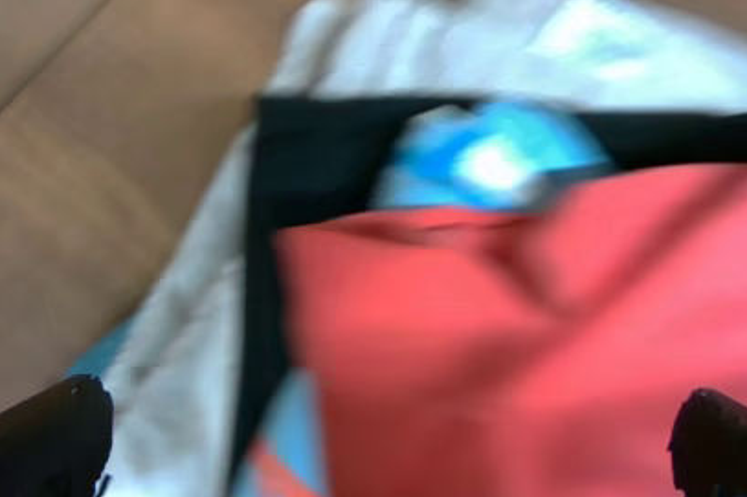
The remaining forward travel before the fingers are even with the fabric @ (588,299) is 6.4 cm.
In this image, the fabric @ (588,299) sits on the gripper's right.
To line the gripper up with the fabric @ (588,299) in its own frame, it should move 5.3 cm to the right and 2.4 cm down.
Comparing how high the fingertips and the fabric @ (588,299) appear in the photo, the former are lower.
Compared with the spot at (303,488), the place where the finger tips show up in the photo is higher.
